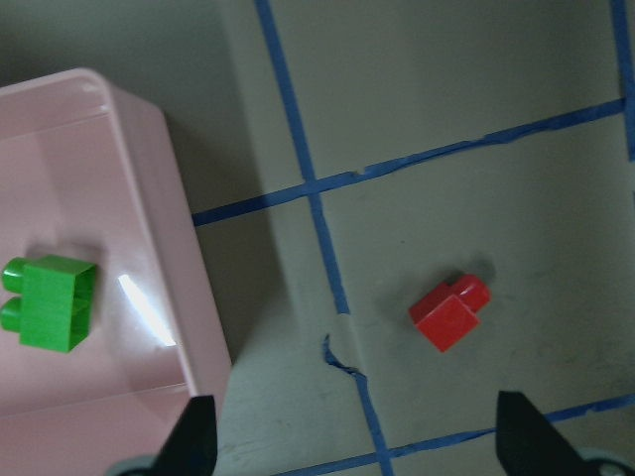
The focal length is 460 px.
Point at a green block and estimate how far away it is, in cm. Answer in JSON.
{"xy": [50, 316], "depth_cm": 33.4}
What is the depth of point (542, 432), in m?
0.12
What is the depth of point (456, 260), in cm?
35.7
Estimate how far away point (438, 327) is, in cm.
34.0
